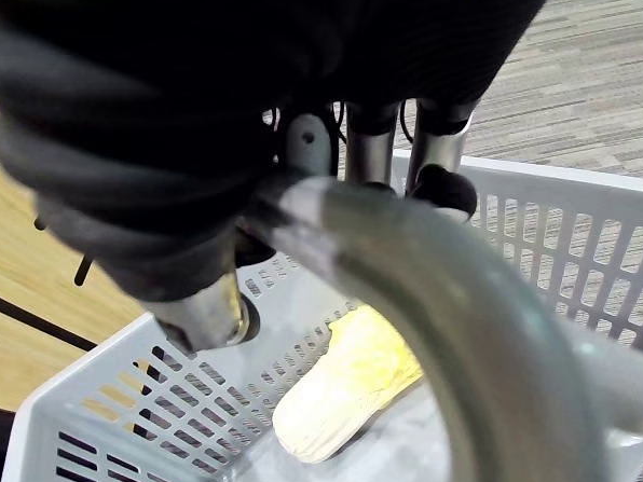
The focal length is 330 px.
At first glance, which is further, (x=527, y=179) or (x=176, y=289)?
(x=527, y=179)

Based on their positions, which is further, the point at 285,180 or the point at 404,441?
the point at 404,441

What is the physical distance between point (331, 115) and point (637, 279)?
21.8 cm

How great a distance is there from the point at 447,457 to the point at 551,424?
226 millimetres

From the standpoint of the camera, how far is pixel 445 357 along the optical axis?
0.07 meters

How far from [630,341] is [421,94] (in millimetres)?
217

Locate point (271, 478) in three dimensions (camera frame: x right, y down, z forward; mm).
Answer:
(-46, 216, 286)

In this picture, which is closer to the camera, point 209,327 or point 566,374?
point 566,374

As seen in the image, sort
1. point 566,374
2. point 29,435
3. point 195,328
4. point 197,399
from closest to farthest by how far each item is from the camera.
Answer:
1. point 566,374
2. point 195,328
3. point 29,435
4. point 197,399

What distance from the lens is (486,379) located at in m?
0.07

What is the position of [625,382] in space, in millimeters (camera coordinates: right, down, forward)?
(99, 46, 106)

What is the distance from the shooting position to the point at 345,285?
0.08m

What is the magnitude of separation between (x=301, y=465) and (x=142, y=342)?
0.18 m

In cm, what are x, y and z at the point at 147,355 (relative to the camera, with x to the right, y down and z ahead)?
(-13.1, 8.6, 23.9)

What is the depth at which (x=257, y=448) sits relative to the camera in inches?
11.81

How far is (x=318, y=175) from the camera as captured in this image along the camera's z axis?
0.08m

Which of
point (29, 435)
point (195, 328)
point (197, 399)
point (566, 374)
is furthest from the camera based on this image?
point (197, 399)

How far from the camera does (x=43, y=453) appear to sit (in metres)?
0.19

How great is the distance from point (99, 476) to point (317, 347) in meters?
0.19

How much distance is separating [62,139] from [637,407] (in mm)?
169

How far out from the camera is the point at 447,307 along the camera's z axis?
6.5cm

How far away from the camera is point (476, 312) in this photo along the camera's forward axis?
0.209 ft

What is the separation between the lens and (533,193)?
21.5 cm
